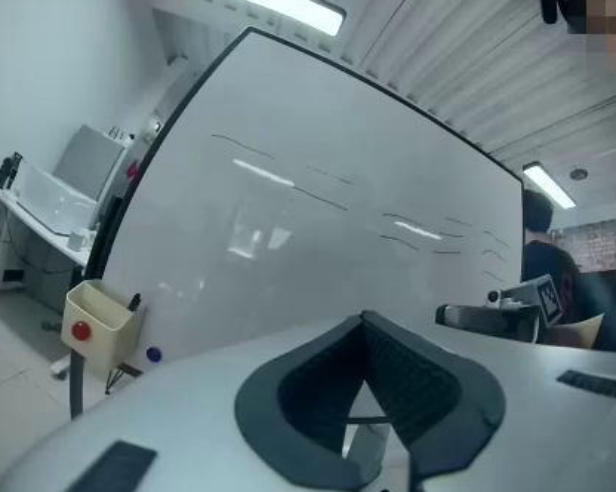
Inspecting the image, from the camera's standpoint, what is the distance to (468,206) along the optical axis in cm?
54.4

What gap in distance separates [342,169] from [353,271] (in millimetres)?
231

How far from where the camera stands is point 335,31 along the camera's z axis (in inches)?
37.23

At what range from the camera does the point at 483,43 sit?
2.627 ft

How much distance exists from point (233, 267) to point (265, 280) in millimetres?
67

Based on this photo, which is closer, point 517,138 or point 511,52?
point 511,52

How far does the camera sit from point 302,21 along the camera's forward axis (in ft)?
3.102

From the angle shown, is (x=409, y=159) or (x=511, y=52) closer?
(x=409, y=159)

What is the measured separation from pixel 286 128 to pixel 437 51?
62.44 inches

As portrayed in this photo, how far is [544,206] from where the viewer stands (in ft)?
2.027

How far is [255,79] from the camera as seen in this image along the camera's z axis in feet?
1.496

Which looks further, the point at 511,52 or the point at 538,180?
the point at 538,180

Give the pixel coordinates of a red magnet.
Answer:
(79,332)

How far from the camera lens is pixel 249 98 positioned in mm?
453

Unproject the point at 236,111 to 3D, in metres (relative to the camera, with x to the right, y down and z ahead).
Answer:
(-0.174, -0.288, 0.449)

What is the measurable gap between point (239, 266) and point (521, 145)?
2.629m

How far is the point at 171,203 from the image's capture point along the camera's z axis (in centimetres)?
42.6

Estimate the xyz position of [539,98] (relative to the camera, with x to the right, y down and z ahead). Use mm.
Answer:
(1796, -1109, 896)
